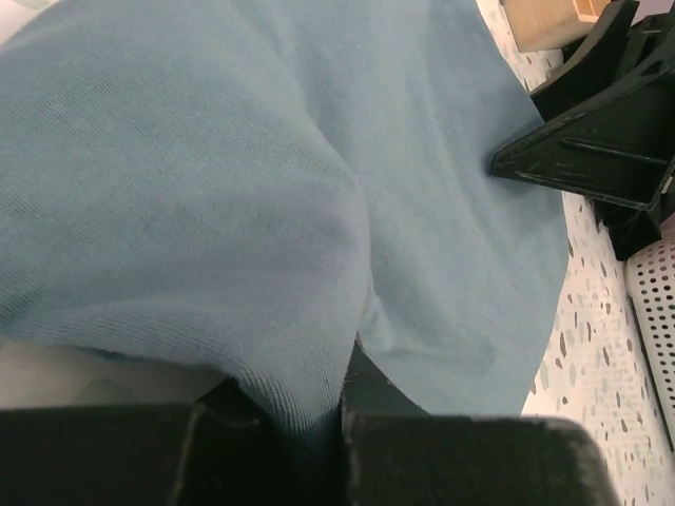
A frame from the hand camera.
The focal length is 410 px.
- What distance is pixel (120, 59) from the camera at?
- I'd estimate 11 cm.
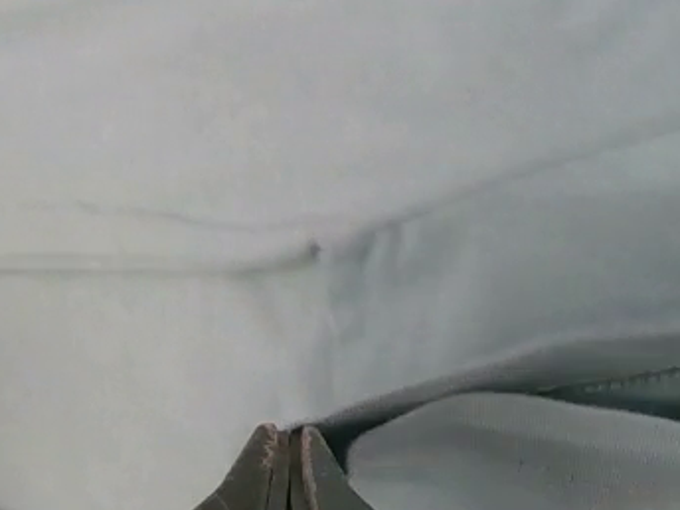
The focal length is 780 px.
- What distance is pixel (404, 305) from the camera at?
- I'd estimate 24 cm.
